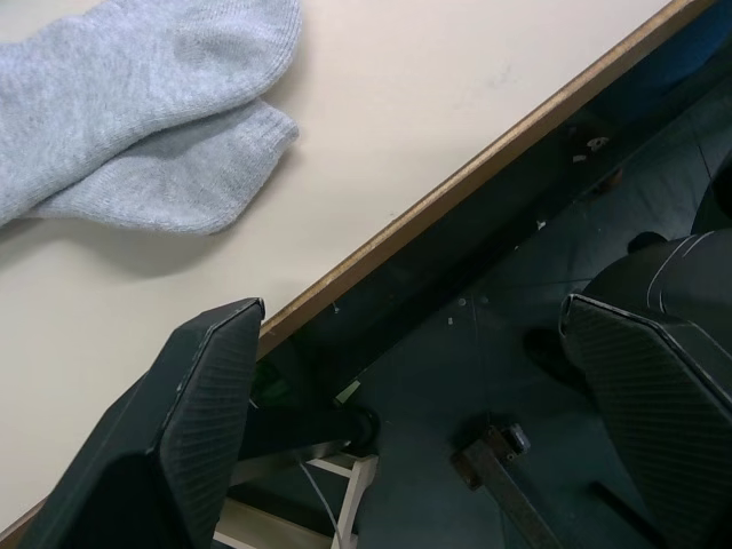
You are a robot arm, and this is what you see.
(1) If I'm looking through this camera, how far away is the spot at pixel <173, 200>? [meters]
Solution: 0.153m
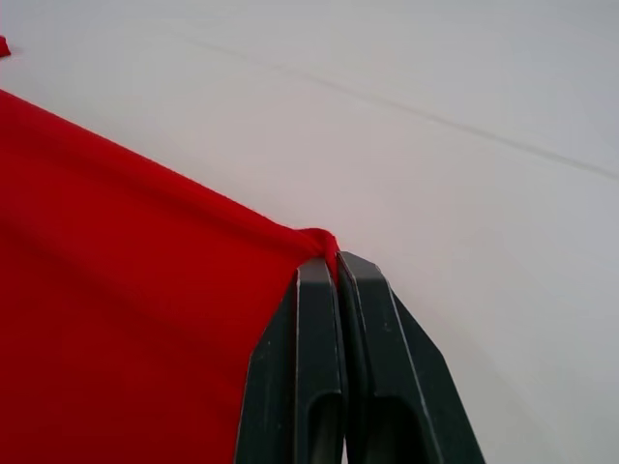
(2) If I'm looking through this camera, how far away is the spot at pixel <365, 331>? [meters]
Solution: 0.063m
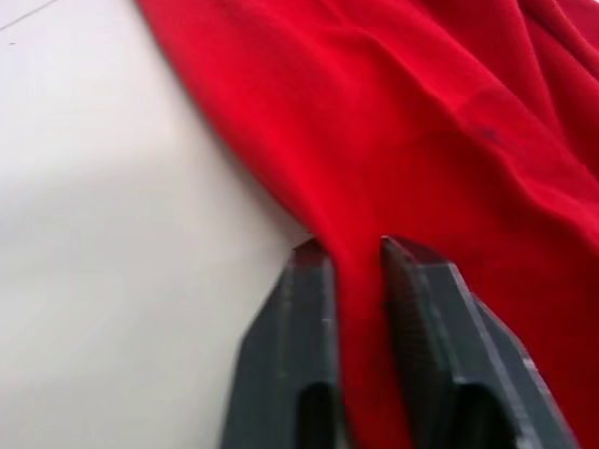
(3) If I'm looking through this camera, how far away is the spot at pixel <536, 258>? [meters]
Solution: 0.092m
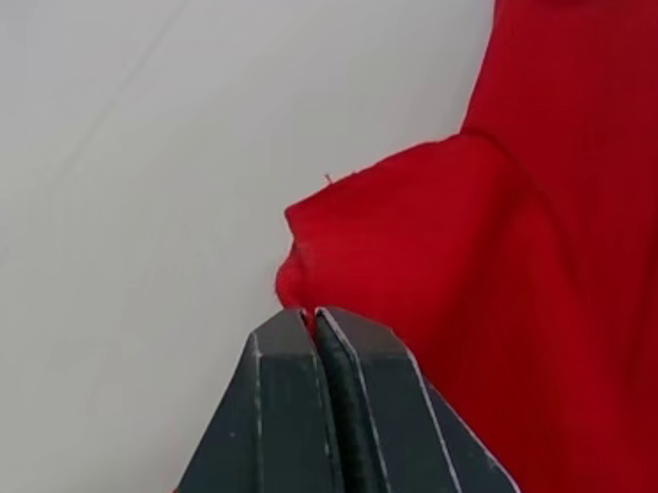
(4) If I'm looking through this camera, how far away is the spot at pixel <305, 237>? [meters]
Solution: 0.133m
